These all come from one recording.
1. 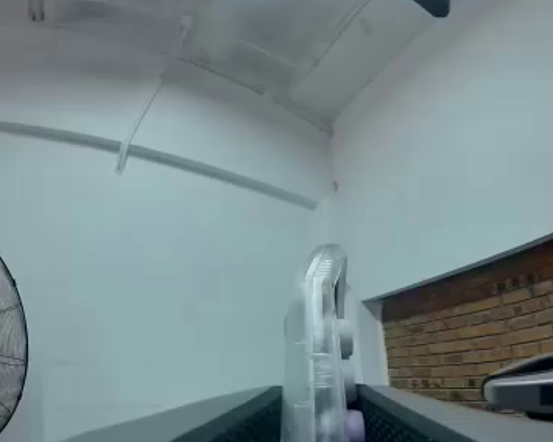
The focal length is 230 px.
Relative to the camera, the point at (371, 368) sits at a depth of 1.15 meters.
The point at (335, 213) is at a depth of 1.74 meters.
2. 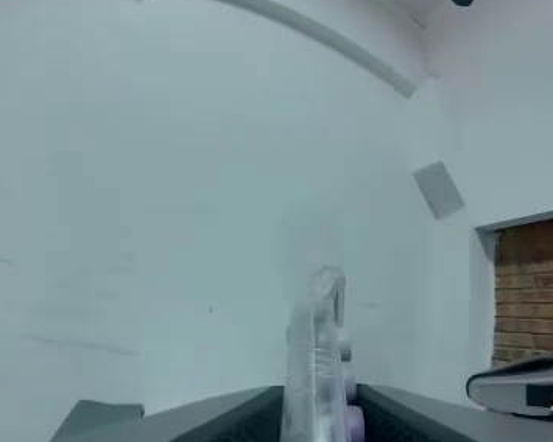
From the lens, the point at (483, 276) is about 0.73 meters away.
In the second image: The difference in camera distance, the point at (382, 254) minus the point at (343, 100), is -0.14 meters.
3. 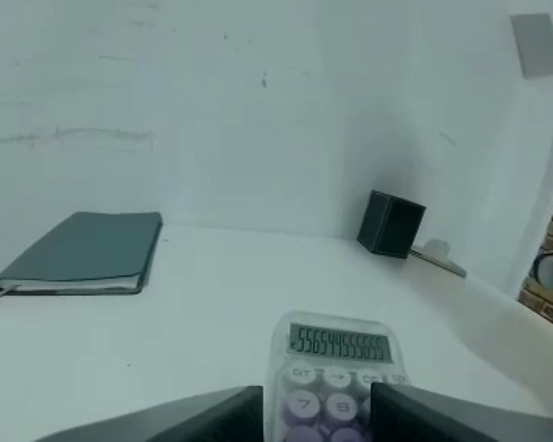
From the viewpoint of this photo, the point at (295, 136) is 0.43 meters away.
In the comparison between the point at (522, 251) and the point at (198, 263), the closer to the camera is the point at (198, 263).
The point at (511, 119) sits 0.59 meters from the camera.
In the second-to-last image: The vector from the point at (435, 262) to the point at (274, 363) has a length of 0.79 meters.
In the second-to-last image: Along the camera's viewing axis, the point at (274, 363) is 0.54 meters out.
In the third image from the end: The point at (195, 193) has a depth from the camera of 1.41 meters.
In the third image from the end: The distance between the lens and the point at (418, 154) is 1.33 meters.
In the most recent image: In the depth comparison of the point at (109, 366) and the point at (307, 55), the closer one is the point at (109, 366).
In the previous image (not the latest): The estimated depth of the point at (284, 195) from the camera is 0.69 meters.
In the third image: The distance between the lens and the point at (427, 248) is 0.51 meters.
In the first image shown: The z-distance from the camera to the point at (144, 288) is 1.04 meters.
